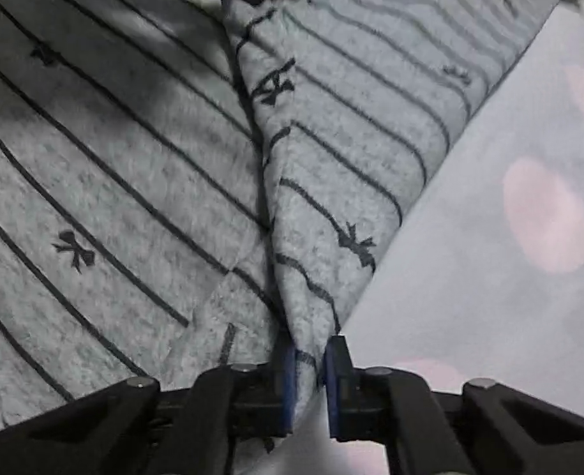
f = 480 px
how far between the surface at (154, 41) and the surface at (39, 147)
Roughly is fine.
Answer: about 8 cm
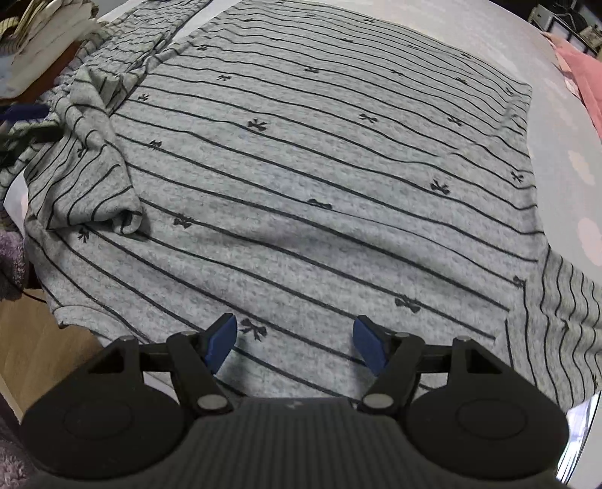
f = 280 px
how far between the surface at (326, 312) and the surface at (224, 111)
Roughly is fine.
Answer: about 23 cm
